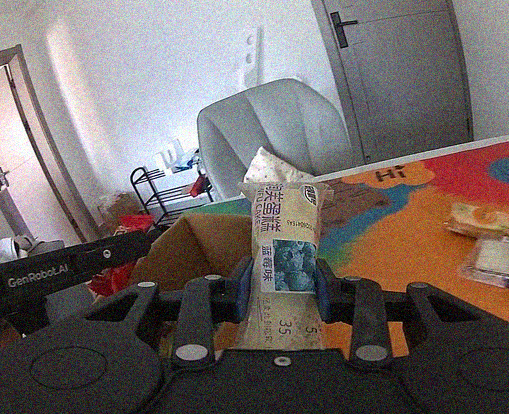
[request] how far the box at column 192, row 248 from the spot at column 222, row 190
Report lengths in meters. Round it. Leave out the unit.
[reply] 0.50
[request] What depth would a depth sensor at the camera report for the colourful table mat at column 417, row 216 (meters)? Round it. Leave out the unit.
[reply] 0.37
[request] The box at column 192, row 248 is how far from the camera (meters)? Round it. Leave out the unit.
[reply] 0.38
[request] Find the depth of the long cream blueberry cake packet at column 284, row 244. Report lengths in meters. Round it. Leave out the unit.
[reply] 0.13
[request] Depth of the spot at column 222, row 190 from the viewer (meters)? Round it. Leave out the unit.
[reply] 0.86
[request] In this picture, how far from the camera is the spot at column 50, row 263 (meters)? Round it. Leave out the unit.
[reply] 0.12
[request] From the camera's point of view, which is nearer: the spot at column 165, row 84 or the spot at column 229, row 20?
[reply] spot at column 229, row 20
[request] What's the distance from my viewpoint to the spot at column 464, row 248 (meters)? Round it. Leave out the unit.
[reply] 0.29
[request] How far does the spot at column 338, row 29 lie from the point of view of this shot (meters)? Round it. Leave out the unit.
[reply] 1.57
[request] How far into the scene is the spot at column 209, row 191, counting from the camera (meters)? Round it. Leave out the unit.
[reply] 2.13
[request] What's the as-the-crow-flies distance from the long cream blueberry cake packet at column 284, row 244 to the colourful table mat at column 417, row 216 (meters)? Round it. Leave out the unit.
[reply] 0.32
